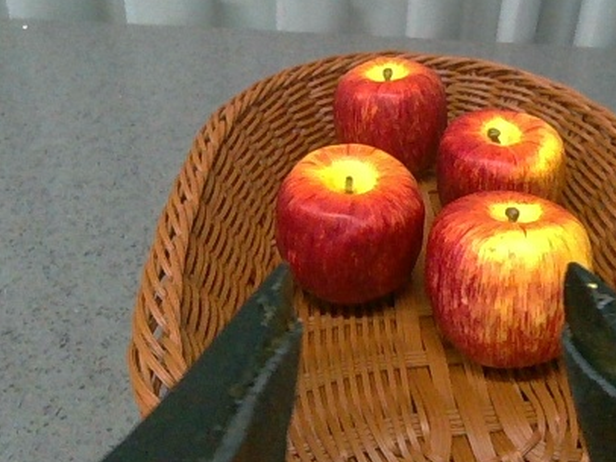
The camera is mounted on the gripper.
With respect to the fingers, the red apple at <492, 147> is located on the right.
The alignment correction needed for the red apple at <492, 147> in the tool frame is 57 millimeters to the right and 84 millimeters down.
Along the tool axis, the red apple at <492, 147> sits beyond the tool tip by 186 millimeters.
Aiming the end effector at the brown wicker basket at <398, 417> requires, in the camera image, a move down.
